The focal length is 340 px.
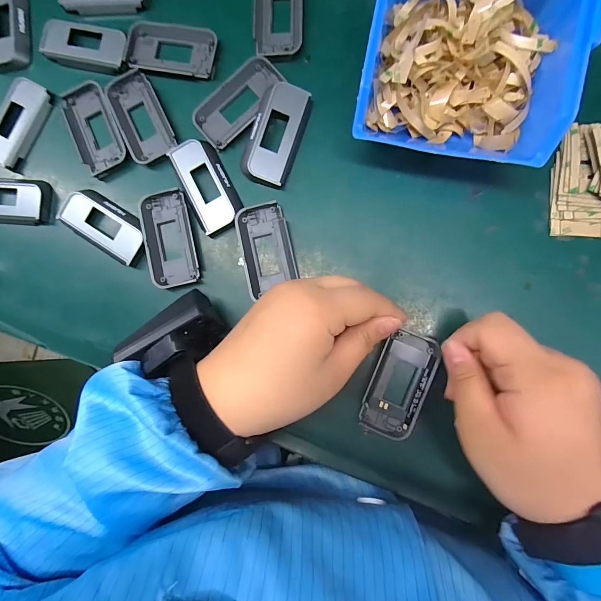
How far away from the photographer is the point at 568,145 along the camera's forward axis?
23.9cm

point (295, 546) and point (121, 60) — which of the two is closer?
point (295, 546)

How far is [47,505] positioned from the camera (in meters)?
0.20

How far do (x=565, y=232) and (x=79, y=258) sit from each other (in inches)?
14.62

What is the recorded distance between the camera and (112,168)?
0.897ft

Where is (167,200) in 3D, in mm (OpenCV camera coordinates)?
(-105, -80, 267)

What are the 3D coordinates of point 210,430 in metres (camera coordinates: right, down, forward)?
(-0.051, 0.074, 0.193)

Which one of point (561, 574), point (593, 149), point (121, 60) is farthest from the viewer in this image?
point (121, 60)

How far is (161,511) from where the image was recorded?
0.20 meters

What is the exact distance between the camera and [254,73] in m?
0.26

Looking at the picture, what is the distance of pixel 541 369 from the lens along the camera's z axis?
0.596 ft

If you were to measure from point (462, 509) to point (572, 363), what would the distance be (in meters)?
0.14

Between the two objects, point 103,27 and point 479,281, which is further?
point 103,27

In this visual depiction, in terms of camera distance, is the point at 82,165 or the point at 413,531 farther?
the point at 82,165

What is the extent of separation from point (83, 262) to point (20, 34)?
7.93 inches

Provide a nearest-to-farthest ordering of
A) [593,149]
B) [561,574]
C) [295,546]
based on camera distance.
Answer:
[295,546] < [561,574] < [593,149]

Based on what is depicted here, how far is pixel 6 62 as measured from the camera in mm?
276

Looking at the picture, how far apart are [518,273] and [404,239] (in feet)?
0.28

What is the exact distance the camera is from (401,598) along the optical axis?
0.535 feet

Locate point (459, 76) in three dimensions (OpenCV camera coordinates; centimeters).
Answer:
(11.2, -15.7, 23.4)

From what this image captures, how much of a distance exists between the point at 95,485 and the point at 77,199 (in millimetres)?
211

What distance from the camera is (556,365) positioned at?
181 mm

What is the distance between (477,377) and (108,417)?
0.724 ft
